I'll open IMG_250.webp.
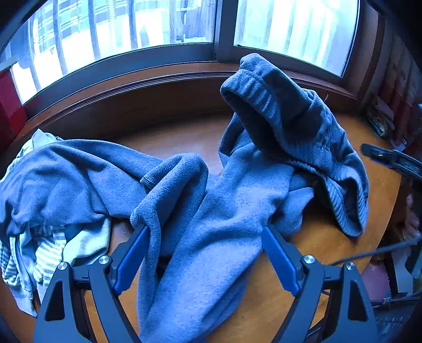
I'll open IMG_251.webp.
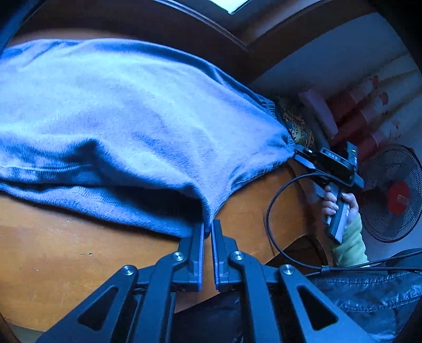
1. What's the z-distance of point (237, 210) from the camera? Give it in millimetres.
About 188 mm
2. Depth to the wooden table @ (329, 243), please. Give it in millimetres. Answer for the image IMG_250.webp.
About 205 mm
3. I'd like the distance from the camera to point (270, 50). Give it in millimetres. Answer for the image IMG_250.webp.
About 495 mm
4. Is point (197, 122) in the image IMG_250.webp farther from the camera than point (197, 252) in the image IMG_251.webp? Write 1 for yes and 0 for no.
1
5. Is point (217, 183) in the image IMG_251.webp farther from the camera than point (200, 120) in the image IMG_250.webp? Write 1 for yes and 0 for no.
0
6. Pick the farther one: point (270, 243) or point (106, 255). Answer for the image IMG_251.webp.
Point (270, 243)
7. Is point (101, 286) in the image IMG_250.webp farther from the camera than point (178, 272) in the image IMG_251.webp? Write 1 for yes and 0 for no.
0
